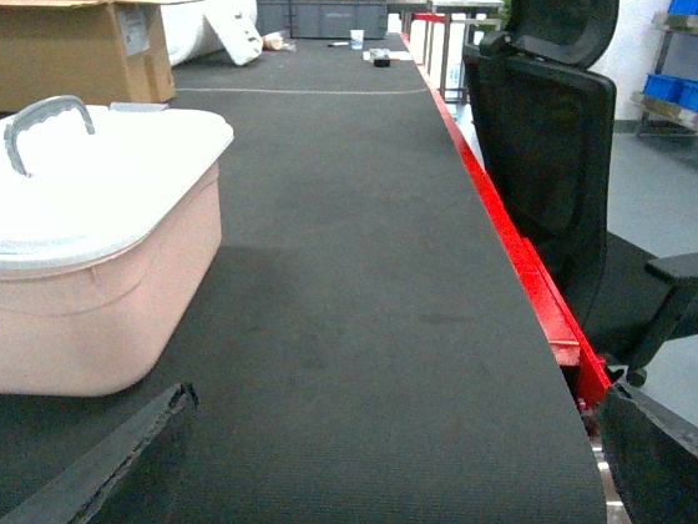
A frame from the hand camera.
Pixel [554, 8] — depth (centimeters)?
96.1 centimeters
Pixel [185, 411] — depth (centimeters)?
9.8 centimeters
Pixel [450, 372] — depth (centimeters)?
42.4 centimeters
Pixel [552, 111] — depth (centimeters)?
91.9 centimeters
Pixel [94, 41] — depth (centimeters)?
114.7 centimeters
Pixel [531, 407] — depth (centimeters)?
38.9 centimeters
